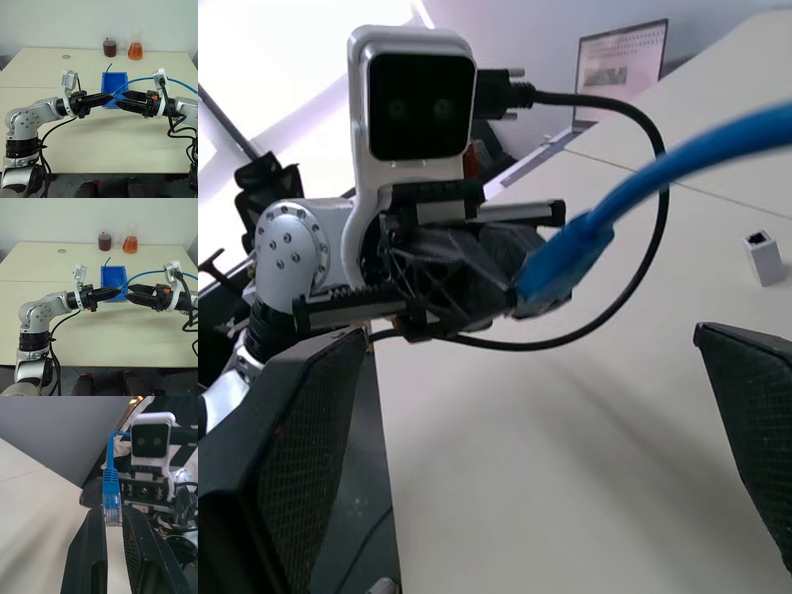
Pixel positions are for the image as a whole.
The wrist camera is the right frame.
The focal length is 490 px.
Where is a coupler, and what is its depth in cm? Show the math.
Pixel: (762, 259)
Endpoints: (756, 232), (773, 283)
Span in pixels = √((773 − 756)² + (283 − 232)²) = 54 px
True span ≈ 3.8 cm
Depth = focal length × true span / span in pixels = 490 × 3.8 / 54 = 34.5 cm
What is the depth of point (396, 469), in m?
0.40
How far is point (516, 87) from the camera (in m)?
0.21
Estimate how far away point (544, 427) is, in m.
0.35
